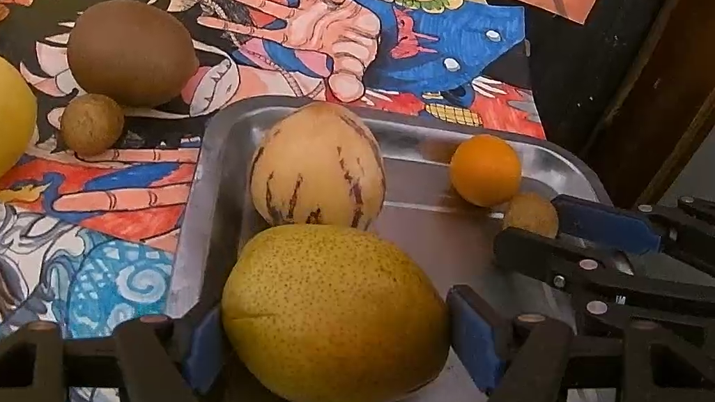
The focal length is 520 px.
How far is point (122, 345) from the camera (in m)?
0.09
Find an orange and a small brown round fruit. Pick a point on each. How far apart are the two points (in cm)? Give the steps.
Orange: pixel (483, 165), depth ≈ 22.5 cm
Small brown round fruit: pixel (93, 121), depth ≈ 19.6 cm
Offset in the image plane ≈ 16.7 cm
Depth offset = 22.5 - 19.6 = 2.9 cm
Straight-line distance = sqrt(offset in the image plane^2 + depth offset^2) = sqrt(16.7^2 + 2.9^2) = 16.9 cm
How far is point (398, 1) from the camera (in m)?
0.36
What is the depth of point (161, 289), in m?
0.17
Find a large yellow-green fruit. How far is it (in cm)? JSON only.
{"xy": [332, 316], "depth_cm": 11.9}
